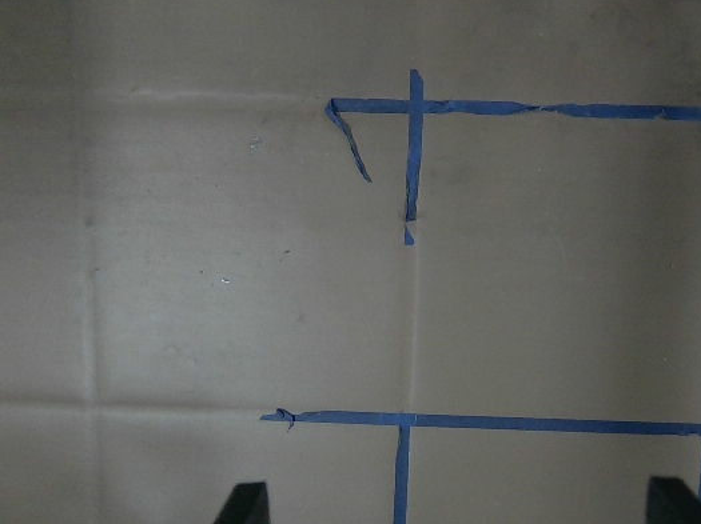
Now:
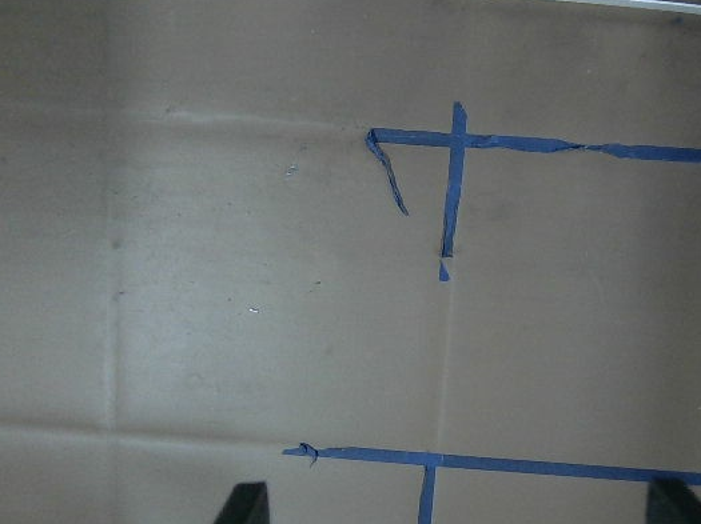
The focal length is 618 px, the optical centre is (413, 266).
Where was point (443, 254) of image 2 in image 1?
[407, 218]
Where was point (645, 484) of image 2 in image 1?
[614, 436]
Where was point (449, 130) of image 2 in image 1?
[407, 96]
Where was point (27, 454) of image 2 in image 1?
[13, 430]
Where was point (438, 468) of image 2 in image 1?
[412, 428]
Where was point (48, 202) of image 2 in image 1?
[22, 183]
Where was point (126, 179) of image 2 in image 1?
[95, 158]
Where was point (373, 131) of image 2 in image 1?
[332, 101]
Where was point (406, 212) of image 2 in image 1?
[369, 179]
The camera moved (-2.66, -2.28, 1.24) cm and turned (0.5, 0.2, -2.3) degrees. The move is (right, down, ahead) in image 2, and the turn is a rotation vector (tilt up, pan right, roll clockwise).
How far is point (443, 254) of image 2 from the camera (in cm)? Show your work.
Same point in image 1: (407, 218)
Lens distortion: small
Without the rotation = (407, 218) rotated by (-0.5, -0.2, 2.3) degrees = (407, 223)
Shift in x = 407 - 443 = -36 px
Pixels from centre = 407 - 413 = -6 px
Depth = (focal length * move right - pixels from centre * move ahead) / shift = (618 * (-2.66) - (-6) * 1.24) / (-36) = (-1643.88 - (-7.44)) / (-36) = -1636.44 / (-36) = 45.5 cm
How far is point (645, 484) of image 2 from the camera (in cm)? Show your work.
Same point in image 1: (614, 436)
Lens distortion: small
Without the rotation = (614, 436) rotated by (-0.5, -0.2, 2.3) degrees = (605, 450)
Shift in x = 605 - 645 = -40 px
Pixels from centre = 605 - 413 = 192 px
Depth = (focal length * move right - pixels from centre * move ahead) / shift = (618 * (-2.66) - 192 * 1.24) / (-40) = (-1643.88 - 238.08) / (-40) = -1881.96 / (-40) = 47.0 cm
